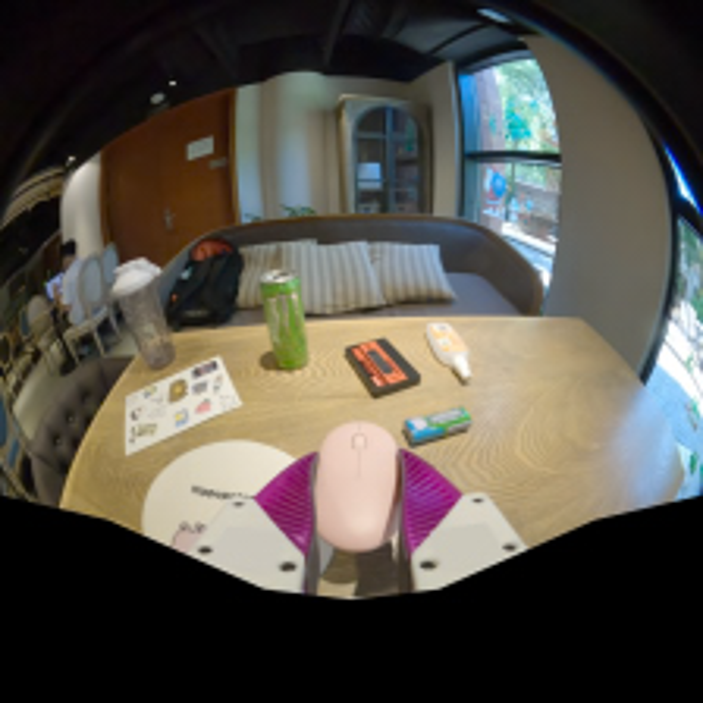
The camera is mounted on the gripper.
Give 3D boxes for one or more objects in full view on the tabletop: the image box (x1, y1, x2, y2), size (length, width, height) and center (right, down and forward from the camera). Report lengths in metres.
blue green gum pack: [402, 408, 471, 446], [0.085, 0.027, 0.023], [0.103, 0.094, 0.314] m

